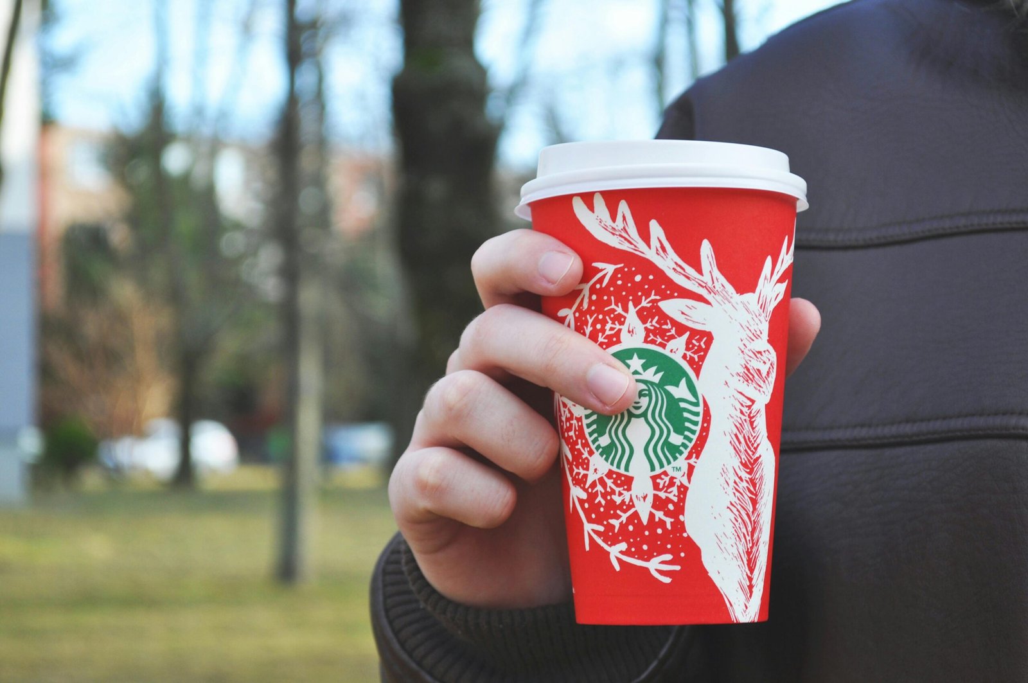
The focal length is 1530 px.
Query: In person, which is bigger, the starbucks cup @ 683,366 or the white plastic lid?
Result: Physically, out of the white plastic lid and the starbucks cup @ 683,366, the larger is the starbucks cup.
